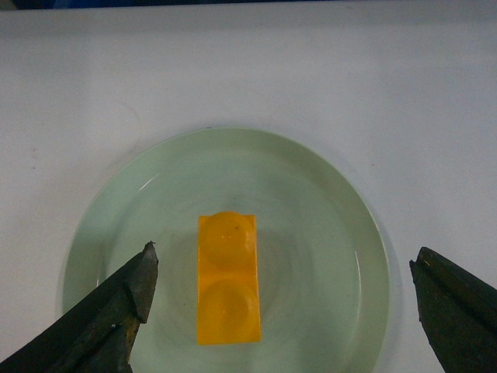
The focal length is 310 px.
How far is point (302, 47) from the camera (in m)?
0.26
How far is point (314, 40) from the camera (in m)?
0.26
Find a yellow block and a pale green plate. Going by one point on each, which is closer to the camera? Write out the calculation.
Yellow block: at (227, 280), depth ~ 13.7 cm
Pale green plate: at (326, 202), depth ~ 20.0 cm
Depths: 13.7 < 20.0
Closer to the camera: yellow block
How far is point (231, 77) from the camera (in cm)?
24.5
